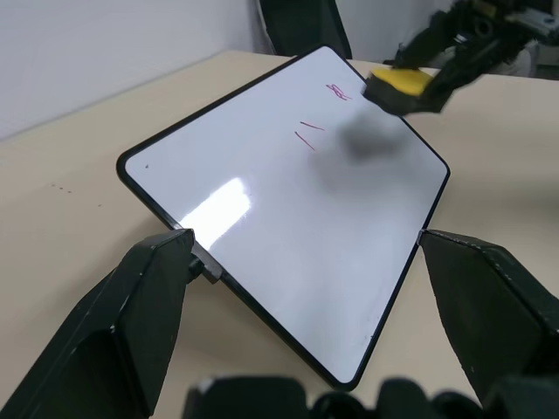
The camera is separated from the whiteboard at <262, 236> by 9 in.
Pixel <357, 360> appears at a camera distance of 9 in.
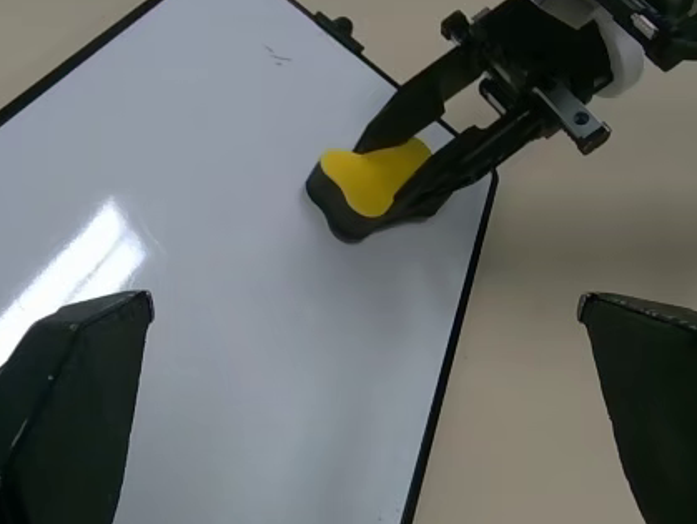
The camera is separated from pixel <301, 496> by 9 in.
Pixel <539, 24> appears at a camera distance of 10 in.
